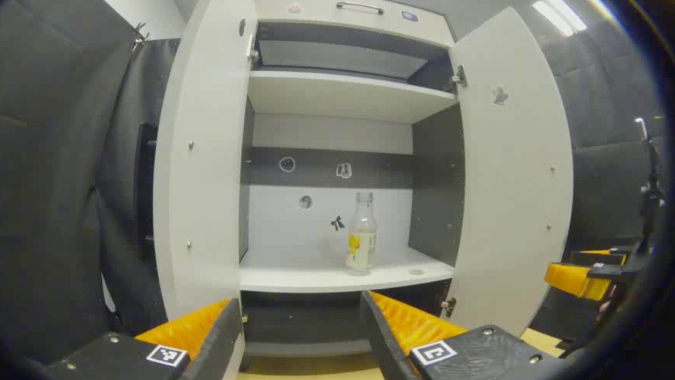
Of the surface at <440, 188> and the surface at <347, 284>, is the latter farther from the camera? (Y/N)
N
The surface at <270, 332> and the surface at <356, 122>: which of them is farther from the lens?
the surface at <356, 122>
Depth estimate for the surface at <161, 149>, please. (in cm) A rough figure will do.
~15 cm
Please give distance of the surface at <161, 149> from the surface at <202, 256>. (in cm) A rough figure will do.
~13 cm
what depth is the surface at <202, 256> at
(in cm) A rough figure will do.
~22 cm
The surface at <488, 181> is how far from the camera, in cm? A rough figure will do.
~44 cm
